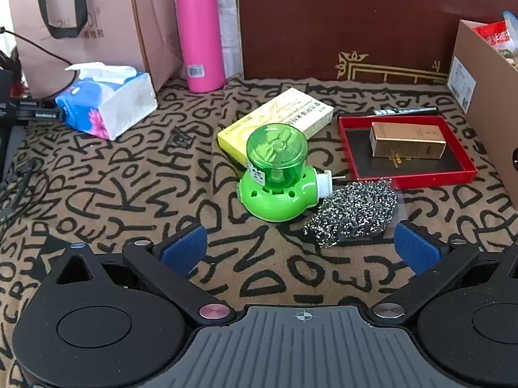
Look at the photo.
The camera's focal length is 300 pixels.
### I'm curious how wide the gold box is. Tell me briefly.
About 3.9 cm across.

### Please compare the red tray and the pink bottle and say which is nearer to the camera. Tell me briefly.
The red tray, I think.

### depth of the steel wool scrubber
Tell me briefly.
Depth: 23.1 cm.

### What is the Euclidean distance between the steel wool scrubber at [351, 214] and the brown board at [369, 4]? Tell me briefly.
32.7 cm

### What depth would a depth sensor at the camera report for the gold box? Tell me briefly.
30.1 cm or so.

